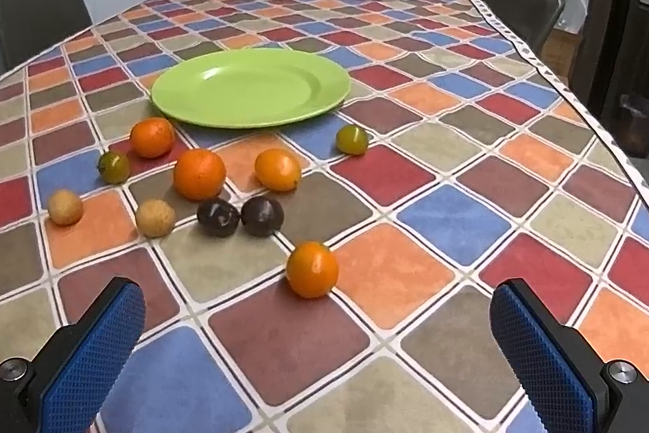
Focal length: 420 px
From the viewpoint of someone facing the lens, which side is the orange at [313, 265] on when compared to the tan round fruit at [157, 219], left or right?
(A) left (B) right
A
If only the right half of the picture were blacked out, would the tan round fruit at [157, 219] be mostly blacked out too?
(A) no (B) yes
A
